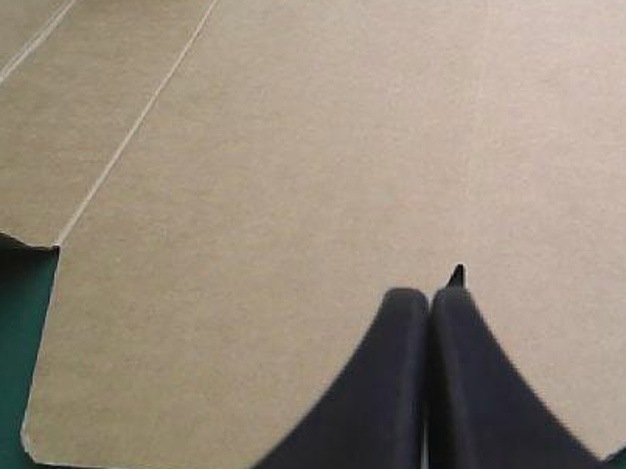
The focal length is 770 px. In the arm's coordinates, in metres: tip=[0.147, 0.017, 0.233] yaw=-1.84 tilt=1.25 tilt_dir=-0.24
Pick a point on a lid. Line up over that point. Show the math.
Lid: pixel (361, 115)
Going straight down, the gripper lands: below the image
Gap right in the image ≈ -0.043 m
Gap up in the image ≈ 0.251 m
Image right, in the arm's axes = (cos(yaw), sin(yaw)) = (cos(-1.84), sin(-1.84)) = (-0.266, -0.964)
Image up, in the arm's axes = (-sin(yaw), cos(yaw)) = (0.964, -0.266)
Move = gap right * image right + gap up * image up = -0.043 * (-0.266, -0.964) + 0.251 * (0.964, -0.266) = (0.253, -0.025) m
Target = tip + move = (0.147, 0.017) + (0.253, -0.025) = (0.400, -0.008) m
Length of the move = sqrt(0.253^2 + (-0.025)^2) = 0.254 m
Lined up to begin with (within 0.02 m)? 0.254 >= 0.02, so no
